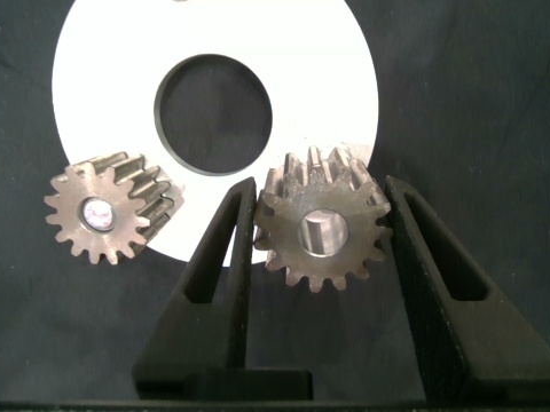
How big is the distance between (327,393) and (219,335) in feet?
0.531

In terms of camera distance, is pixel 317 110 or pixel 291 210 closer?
pixel 291 210

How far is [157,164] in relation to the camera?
16.7 cm

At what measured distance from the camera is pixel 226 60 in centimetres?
15.5

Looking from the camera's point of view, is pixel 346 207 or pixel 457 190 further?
pixel 457 190

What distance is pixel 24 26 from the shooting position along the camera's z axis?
159mm

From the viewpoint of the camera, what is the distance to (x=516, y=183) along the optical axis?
161 millimetres

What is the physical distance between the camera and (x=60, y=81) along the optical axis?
0.159 meters

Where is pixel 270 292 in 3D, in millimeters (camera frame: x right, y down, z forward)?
(-2, 44, 188)

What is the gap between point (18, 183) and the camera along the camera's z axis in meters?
0.181

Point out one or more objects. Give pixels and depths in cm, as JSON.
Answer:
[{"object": "planetary gear", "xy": [322, 227], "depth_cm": 11.9}]

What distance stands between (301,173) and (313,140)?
0.051m

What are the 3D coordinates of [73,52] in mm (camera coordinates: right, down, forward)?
(-83, -64, 155)

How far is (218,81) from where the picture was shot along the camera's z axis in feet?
0.520

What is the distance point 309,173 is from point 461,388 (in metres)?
0.066

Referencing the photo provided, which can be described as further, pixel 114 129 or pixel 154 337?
pixel 114 129

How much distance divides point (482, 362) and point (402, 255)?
3.9cm

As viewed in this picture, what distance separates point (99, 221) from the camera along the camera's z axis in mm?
145
